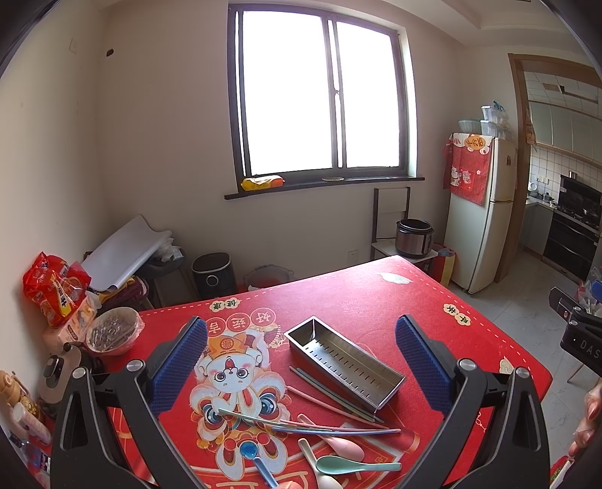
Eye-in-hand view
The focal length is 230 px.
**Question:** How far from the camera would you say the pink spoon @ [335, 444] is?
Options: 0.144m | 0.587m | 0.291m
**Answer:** 0.291m

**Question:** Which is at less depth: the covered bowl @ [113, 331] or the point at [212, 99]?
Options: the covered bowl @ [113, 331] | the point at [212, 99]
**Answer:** the covered bowl @ [113, 331]

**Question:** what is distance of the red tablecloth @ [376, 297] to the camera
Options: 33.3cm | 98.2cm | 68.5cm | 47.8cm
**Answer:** 68.5cm

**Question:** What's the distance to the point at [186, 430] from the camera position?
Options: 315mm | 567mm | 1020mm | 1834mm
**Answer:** 315mm

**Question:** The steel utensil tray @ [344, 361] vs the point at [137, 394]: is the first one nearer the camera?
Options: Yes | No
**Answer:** No

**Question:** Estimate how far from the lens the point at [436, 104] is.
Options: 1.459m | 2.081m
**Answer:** 1.459m

